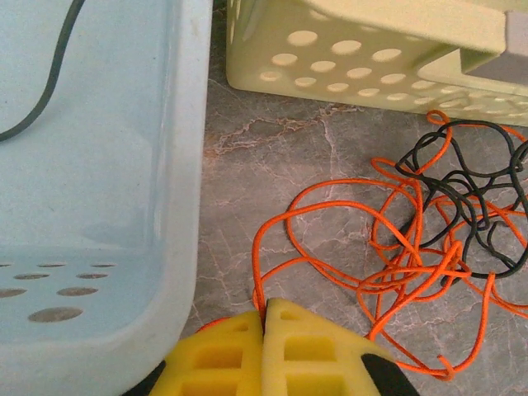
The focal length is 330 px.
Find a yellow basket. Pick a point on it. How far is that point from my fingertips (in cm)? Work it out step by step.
Where the fingertips would meet: at (264, 318), depth ≈ 9.4 cm
Yellow basket: at (404, 55), depth ≈ 10.2 cm
Forward = object depth − fingertip depth = 10.2 − 9.4 = 0.8 cm
Right of the fingertips ≈ 4.5 cm
Down from the fingertips ≈ -8.0 cm
Distance = √(forward² + right² + down²) = √(0.8² + 4.5² + (-8.0)²) = 9.2 cm
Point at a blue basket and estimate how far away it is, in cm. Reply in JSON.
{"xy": [100, 197], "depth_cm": 12.4}
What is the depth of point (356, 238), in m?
0.157
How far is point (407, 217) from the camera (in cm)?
16.6
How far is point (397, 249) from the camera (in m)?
0.162
